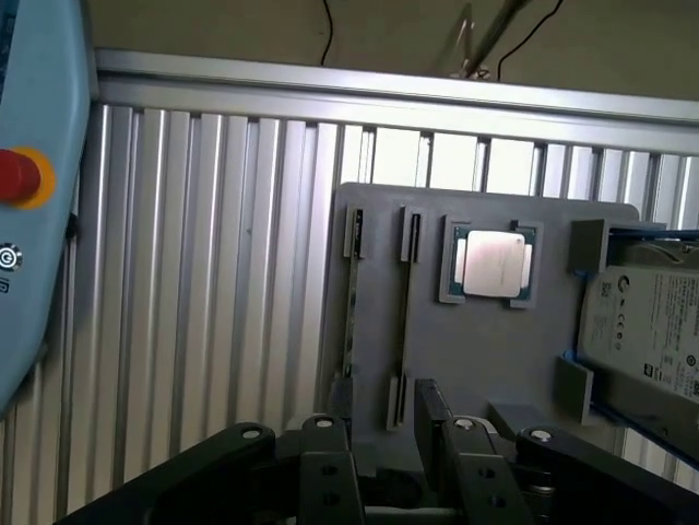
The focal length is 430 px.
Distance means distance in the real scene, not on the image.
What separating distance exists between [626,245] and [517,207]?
6.9 centimetres

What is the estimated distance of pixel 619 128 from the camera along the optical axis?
0.975 ft

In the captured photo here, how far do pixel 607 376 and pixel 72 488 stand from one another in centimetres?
37.2

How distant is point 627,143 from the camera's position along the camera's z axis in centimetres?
29.6

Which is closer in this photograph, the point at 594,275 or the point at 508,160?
the point at 594,275

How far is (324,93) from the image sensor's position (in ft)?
0.979

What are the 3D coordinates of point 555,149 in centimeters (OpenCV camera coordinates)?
(14.4, -8.2, 29.6)

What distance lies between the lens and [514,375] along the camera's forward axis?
0.296 meters

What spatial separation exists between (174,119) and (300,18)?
97.2 cm

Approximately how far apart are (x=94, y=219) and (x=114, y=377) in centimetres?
11.4

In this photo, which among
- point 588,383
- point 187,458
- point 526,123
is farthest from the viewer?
point 526,123

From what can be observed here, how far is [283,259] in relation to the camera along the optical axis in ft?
0.991

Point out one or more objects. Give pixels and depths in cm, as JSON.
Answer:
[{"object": "gray holder", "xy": [492, 350], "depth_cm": 29.5}, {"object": "ram", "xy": [352, 307], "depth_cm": 28.8}]

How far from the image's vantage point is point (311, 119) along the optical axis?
11.68 inches

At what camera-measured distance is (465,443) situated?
0.099 metres

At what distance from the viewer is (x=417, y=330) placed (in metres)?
0.295

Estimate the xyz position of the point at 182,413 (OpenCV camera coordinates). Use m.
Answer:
(-0.119, 0.105, 0.307)

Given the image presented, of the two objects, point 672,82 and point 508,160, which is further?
point 672,82
